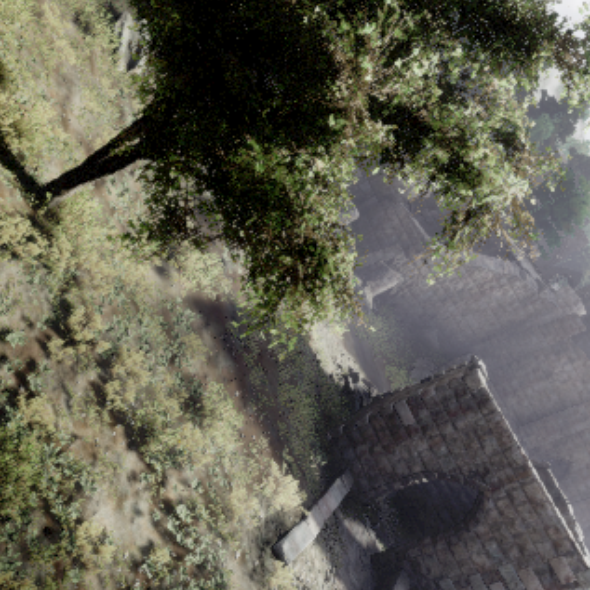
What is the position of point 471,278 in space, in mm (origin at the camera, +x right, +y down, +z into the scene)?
(8828, -836, 33023)

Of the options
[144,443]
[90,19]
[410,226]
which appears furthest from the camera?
[410,226]

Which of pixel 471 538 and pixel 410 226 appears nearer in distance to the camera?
pixel 471 538

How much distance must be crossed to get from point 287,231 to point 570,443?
3438 centimetres

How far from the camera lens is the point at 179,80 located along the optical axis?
7277 millimetres

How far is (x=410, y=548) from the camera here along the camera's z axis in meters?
18.2

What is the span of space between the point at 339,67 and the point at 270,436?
32.9ft

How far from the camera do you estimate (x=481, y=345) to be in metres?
37.1

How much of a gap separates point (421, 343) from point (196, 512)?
24755 millimetres

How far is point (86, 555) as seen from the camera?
30.0 feet

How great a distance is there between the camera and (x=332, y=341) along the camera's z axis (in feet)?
80.7

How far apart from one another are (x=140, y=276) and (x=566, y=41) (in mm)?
8956

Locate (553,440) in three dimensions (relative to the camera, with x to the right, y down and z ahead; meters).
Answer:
(13.95, 8.11, 36.18)

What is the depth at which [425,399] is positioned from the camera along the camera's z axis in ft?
58.9

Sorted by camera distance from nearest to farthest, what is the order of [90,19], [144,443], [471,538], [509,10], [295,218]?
[295,218], [509,10], [144,443], [90,19], [471,538]

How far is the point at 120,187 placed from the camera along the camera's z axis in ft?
47.3

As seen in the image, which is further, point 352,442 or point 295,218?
point 352,442

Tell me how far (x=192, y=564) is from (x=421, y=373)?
75.3ft

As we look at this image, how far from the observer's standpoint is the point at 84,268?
39.3ft

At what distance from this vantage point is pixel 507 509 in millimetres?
17426

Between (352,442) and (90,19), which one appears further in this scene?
(352,442)

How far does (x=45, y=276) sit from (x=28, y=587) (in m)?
5.43

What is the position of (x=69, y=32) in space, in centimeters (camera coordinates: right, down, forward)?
(-599, -696, 1503)
